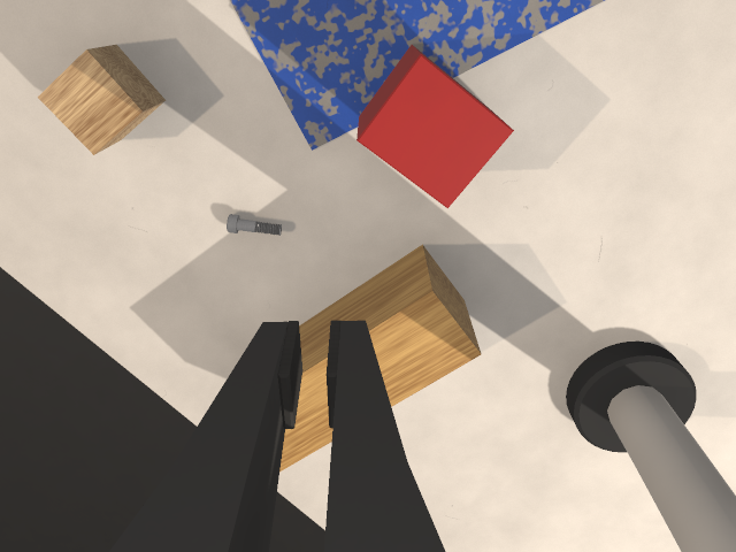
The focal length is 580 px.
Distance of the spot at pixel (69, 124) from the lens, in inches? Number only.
13
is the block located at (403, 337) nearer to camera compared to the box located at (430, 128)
Nope
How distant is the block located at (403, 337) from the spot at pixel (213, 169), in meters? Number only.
0.16
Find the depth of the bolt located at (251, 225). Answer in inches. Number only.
15
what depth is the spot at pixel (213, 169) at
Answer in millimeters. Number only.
376
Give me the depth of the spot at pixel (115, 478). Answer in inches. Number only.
52
